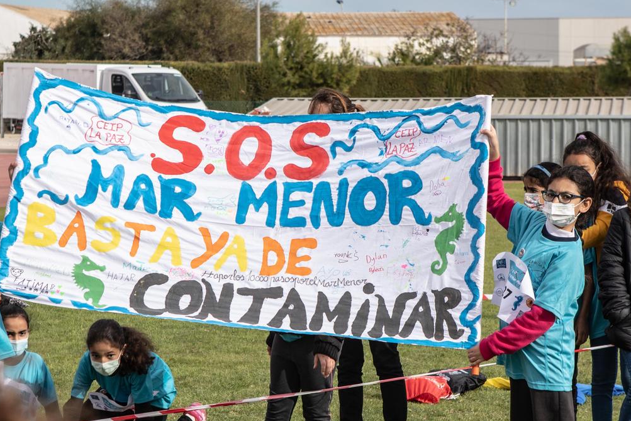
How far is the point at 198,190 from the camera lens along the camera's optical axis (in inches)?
263

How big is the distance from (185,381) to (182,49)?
178ft

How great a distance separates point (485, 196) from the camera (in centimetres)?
615

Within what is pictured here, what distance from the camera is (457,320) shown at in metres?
6.09

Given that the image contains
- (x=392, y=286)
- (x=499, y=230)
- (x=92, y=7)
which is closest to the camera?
(x=392, y=286)

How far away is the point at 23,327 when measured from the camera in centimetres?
668

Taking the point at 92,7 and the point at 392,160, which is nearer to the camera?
the point at 392,160

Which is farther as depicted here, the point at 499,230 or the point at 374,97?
the point at 374,97

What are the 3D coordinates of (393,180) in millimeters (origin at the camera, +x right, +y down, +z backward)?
(436, -168, -6407)

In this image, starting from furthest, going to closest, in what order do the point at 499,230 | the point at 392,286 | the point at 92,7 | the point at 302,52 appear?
the point at 92,7 > the point at 302,52 > the point at 499,230 > the point at 392,286

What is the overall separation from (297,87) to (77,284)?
3571cm

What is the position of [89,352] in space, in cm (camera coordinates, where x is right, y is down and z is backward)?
(-137, 86, -685)

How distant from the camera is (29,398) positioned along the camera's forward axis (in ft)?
20.1

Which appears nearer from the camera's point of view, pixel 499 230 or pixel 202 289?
pixel 202 289

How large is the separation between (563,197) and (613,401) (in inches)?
113

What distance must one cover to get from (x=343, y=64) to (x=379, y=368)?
34.8 meters

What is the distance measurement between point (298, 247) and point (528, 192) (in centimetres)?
134

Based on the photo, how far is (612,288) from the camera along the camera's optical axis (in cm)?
626

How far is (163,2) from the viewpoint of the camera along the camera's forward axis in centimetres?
6255

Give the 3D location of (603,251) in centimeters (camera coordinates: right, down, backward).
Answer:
(158, 23, -633)

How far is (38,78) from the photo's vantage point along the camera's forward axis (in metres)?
6.81

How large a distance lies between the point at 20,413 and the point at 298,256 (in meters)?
4.67

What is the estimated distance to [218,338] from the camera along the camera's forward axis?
427 inches
